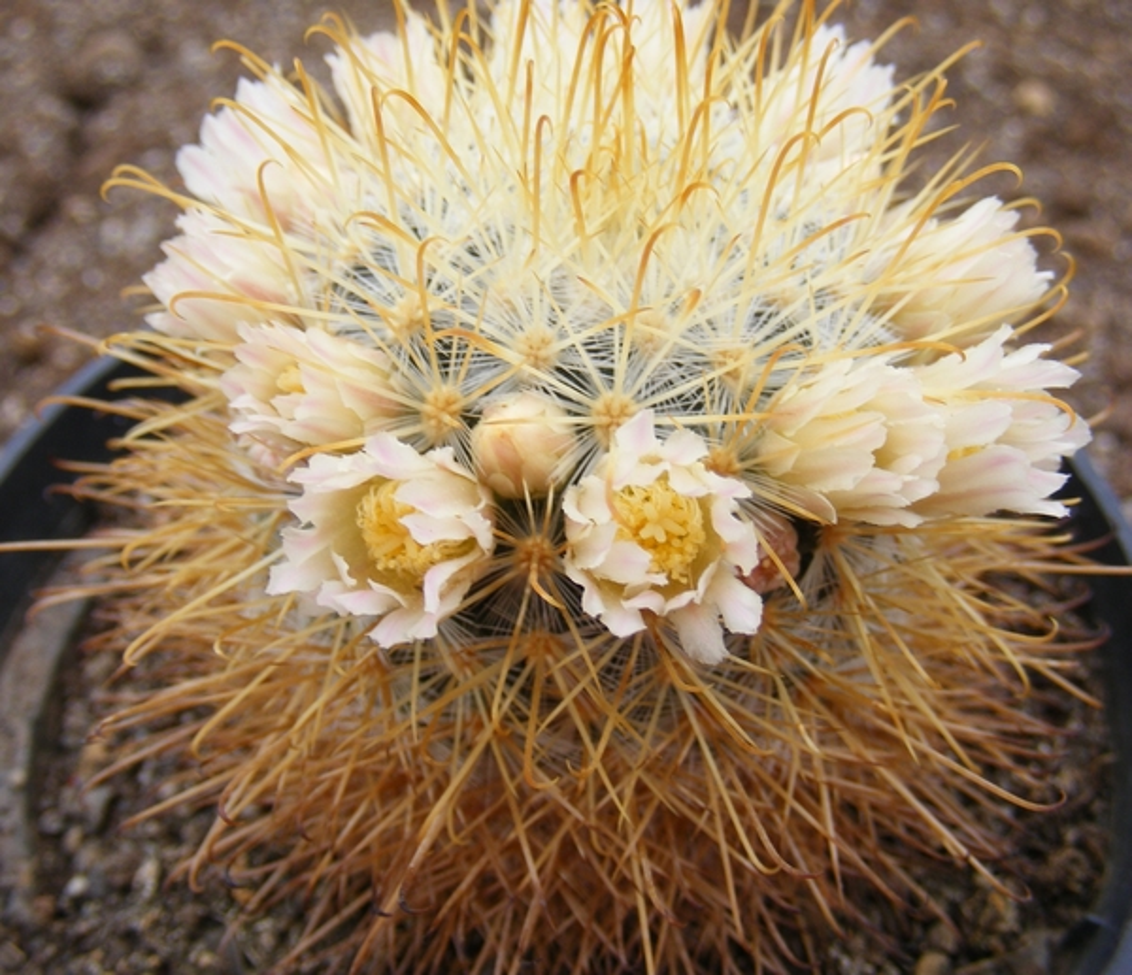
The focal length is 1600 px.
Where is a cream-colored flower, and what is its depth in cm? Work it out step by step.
Location: (663, 542)
Edge pixels: (614, 434), (723, 657)
Size in pixels = √((723 - 614)² + (657 - 434)²) = 248 px
Physical size ≈ 1.7 cm
Distance = focal length · physical size / size in pixels = 1600 · 1.7 / 248 = 11.0 cm
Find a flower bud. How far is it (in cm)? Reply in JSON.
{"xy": [521, 446], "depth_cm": 11.0}
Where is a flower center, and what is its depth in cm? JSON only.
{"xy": [399, 540], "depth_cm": 10.9}
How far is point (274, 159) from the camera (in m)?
0.125
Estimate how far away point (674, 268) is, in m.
0.120
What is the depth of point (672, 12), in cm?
12.8
